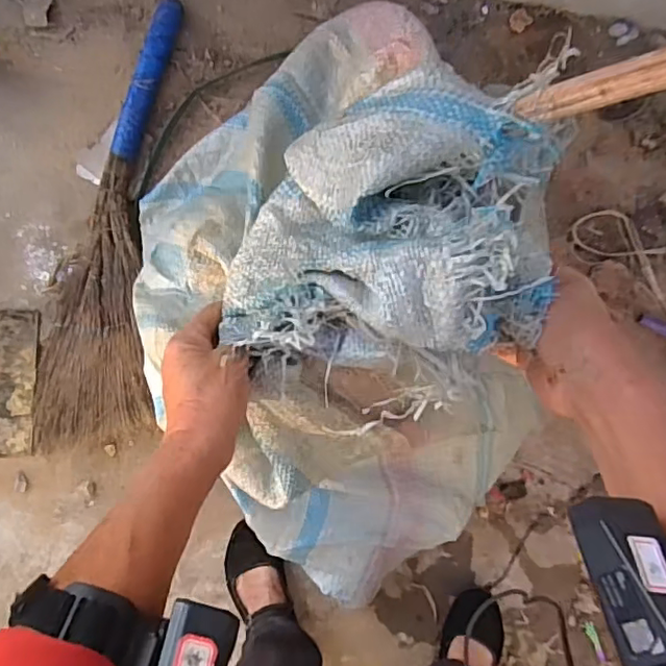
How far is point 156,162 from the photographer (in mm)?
978

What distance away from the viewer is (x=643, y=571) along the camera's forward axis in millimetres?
267

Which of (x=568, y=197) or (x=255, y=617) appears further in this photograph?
(x=568, y=197)

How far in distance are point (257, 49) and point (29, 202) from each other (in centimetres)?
46.4

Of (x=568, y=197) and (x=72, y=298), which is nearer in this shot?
(x=72, y=298)

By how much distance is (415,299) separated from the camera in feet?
1.113

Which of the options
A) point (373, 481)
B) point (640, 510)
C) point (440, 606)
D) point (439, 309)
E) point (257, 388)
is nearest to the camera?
point (640, 510)

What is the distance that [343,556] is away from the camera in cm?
84.1

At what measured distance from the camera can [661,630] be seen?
0.253m

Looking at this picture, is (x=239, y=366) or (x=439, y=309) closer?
(x=439, y=309)

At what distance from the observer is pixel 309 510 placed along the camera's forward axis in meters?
0.828

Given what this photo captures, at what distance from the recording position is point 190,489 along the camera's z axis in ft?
1.120

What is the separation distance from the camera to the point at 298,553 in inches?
32.97

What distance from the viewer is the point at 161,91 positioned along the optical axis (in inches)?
38.54

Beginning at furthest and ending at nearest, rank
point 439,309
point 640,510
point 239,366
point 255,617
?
point 255,617 > point 239,366 > point 439,309 > point 640,510

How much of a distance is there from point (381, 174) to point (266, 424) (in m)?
0.214

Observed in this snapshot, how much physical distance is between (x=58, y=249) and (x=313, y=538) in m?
0.622

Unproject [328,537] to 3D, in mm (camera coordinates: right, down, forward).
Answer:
(-9, 283, 834)

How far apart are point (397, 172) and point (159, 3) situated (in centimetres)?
78.7

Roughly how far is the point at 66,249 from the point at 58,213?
0.063 m

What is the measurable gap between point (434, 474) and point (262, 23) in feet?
2.552

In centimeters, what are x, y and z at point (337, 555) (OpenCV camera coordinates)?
(0.2, 30.9, 83.9)

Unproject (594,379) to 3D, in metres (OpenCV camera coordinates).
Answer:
(0.147, 0.027, 0.361)
